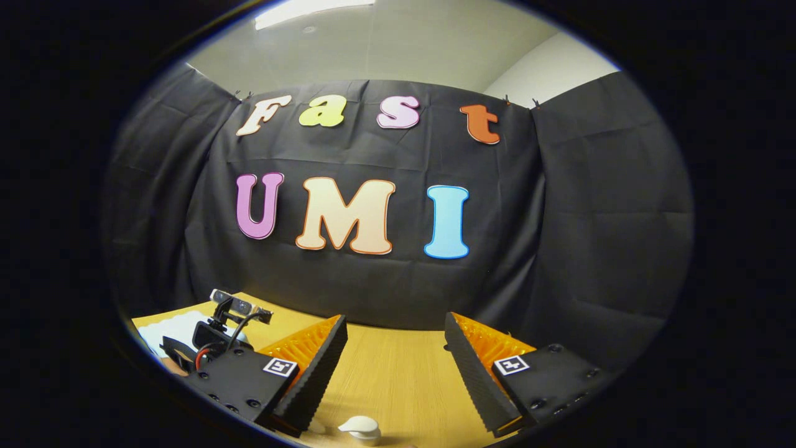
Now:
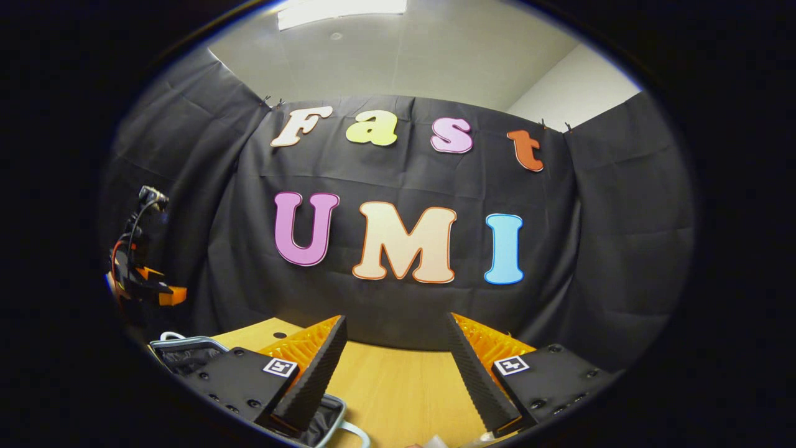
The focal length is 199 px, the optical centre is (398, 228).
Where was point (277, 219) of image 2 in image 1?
[238, 199]
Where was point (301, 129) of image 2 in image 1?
[262, 118]
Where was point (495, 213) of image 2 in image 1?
[437, 185]
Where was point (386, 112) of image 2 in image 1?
[337, 96]
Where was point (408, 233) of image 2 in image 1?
[346, 204]
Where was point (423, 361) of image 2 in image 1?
[365, 333]
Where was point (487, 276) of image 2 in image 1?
[428, 249]
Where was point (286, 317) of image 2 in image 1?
[248, 289]
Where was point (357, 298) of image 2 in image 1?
[302, 268]
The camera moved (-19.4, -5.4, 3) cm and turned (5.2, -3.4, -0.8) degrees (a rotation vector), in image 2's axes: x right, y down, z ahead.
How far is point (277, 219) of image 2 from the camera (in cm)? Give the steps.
Match in image 1: (238, 199)
Lens distortion: too large to triangulate
Depth ≈ 71.0 cm
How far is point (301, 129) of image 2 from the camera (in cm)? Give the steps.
Match in image 1: (262, 118)
Lens distortion: too large to triangulate
Depth ≈ 80.7 cm
